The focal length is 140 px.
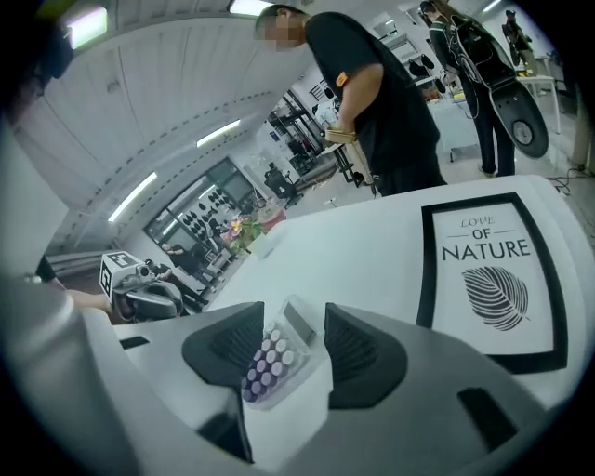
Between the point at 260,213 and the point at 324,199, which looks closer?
the point at 324,199

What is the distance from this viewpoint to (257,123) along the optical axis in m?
3.765

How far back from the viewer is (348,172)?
9.128ft

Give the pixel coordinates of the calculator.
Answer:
[274,358]

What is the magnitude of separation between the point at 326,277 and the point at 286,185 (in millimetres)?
3729

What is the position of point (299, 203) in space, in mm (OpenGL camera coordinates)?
(38, 890, -3721)

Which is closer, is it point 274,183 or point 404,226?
point 404,226

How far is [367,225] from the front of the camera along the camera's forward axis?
0.259 meters

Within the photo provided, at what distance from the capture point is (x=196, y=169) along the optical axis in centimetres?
366.6

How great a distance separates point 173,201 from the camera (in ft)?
11.061

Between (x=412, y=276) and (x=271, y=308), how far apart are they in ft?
0.837

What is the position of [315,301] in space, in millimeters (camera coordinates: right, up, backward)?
(28, -107, -217)

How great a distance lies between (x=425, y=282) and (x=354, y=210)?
0.757 ft

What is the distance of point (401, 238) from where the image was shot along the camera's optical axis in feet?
0.619

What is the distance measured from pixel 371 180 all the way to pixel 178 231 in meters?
5.004

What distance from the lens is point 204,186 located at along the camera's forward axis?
155.71 inches

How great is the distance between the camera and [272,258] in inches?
16.42

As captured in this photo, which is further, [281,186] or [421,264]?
[281,186]
